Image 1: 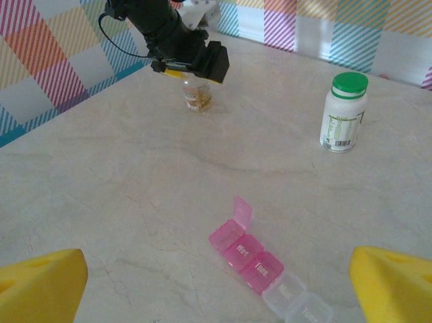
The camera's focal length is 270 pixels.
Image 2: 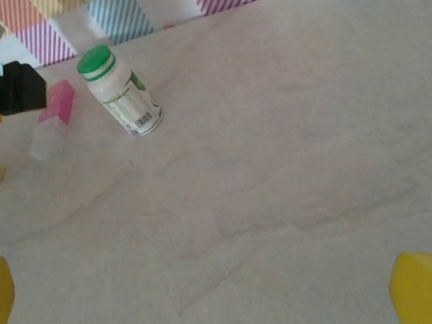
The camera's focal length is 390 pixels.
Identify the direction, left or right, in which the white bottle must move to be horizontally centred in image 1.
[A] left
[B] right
[A]
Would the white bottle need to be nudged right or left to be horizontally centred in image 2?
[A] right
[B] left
[A]
